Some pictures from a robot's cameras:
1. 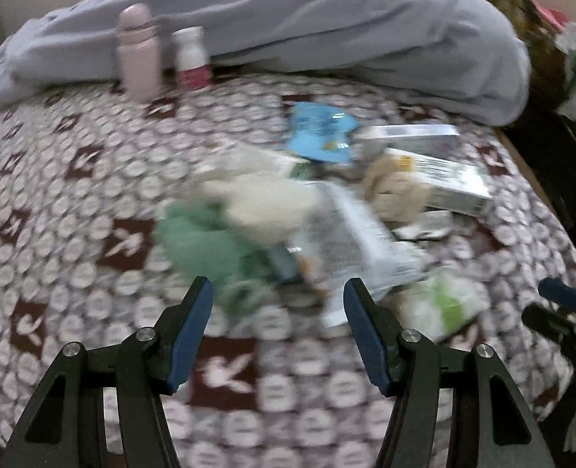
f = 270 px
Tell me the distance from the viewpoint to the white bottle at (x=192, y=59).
32.0 centimeters
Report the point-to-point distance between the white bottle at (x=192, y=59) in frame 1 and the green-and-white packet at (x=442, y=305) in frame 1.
43.4 centimeters
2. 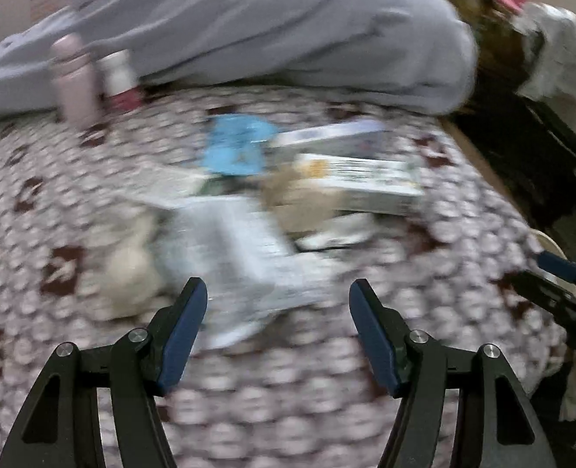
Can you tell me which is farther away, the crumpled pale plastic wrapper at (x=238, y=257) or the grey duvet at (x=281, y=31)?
The grey duvet
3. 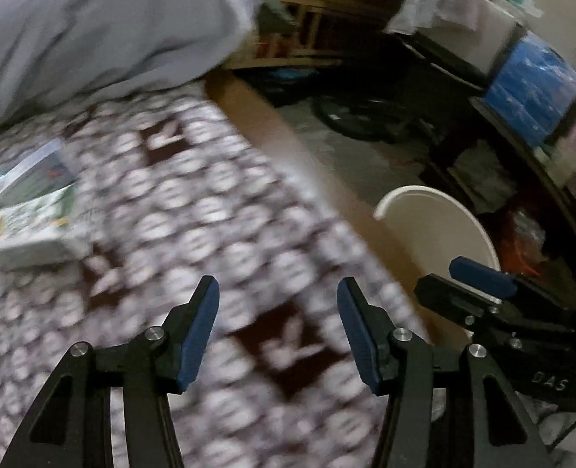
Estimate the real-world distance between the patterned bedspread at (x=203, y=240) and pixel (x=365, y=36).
129.0 centimeters
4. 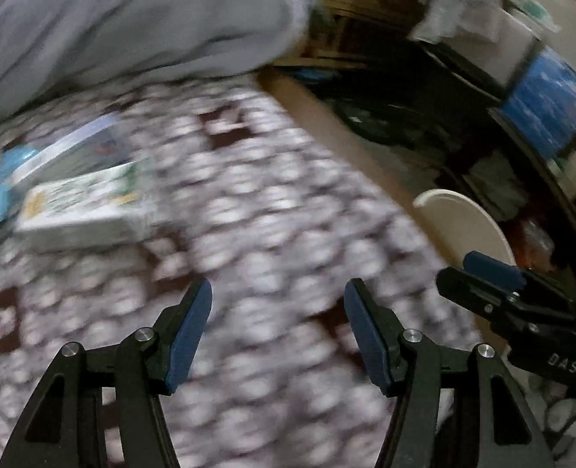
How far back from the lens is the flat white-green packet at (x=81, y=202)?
14.2 centimeters
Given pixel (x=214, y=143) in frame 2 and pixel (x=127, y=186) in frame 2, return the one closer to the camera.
Pixel (x=127, y=186) in frame 2
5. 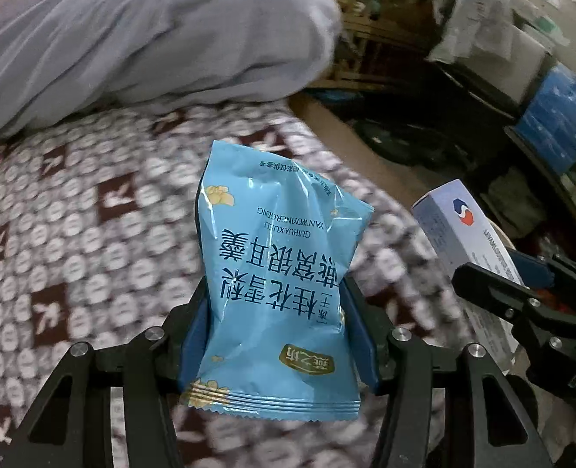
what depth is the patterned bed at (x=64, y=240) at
20.6 centimeters
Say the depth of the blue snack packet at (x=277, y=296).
9.9 centimeters
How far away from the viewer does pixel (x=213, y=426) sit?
13.8 centimeters
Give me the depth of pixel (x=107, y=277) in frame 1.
20.0 centimeters
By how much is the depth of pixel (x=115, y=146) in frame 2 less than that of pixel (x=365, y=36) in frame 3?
67.4 centimeters
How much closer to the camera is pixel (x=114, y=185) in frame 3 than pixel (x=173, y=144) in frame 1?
9.9 centimeters
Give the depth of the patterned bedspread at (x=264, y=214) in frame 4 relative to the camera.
20.6 centimeters
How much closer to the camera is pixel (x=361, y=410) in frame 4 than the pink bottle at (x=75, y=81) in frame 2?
12.6 centimeters
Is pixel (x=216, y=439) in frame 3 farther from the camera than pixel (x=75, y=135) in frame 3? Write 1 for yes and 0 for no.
0
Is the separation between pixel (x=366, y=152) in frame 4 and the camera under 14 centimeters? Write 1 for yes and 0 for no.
0
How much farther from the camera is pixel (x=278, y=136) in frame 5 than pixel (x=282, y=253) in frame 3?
10.3 centimeters
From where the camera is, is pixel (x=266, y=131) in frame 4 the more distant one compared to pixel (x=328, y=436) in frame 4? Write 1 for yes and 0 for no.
1
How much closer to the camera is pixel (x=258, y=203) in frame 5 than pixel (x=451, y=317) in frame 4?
6.7 centimeters
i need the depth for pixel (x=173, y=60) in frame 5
24.1 centimeters
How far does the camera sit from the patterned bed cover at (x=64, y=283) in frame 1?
18.5 centimeters
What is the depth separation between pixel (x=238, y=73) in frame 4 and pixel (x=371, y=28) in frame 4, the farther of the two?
60.9 centimeters
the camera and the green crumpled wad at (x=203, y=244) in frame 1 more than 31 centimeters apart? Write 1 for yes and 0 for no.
0
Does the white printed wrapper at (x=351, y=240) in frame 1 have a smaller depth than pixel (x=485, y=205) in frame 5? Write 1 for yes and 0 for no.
1
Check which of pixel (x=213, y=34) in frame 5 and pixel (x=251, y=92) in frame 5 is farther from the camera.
Pixel (x=251, y=92) in frame 5
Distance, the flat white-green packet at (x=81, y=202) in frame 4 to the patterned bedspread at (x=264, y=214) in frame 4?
13.8 centimeters
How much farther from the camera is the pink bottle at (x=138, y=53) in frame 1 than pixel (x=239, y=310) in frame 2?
11.5 centimeters
